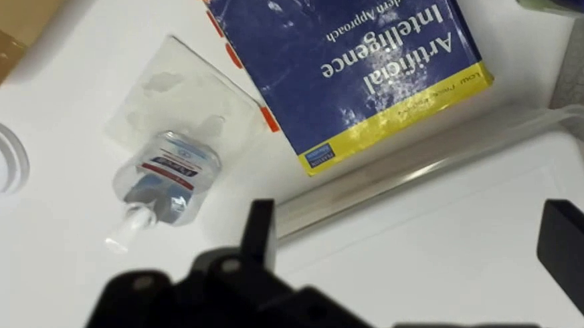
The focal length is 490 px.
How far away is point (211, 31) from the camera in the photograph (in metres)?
0.456

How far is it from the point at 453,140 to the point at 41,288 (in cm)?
48.5

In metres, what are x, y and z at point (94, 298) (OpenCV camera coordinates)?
(-0.228, 0.156, 0.580)

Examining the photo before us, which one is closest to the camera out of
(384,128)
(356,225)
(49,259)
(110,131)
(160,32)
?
(356,225)

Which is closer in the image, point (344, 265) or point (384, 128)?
point (344, 265)

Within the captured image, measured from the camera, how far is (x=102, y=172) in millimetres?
520

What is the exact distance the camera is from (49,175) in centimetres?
52.4

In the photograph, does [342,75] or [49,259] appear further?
[49,259]

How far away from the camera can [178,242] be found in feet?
1.793

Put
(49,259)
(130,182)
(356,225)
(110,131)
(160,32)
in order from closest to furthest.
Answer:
(356,225) → (130,182) → (160,32) → (110,131) → (49,259)

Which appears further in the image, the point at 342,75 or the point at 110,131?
the point at 110,131

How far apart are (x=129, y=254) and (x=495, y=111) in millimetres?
415

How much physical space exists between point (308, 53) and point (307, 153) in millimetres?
89

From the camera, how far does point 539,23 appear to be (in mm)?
431

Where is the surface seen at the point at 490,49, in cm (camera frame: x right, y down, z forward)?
(18.2, -10.5, 44.2)

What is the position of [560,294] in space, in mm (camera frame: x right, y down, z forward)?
(216, 105, 387)

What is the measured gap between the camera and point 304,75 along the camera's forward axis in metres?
0.420

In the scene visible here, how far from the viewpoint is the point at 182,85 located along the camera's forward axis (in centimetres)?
47.7

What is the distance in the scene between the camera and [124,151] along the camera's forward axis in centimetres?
50.9

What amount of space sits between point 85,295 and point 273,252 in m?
0.503

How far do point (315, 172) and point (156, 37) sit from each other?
194mm

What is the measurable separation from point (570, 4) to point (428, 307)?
251 millimetres

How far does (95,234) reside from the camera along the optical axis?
1.799 ft
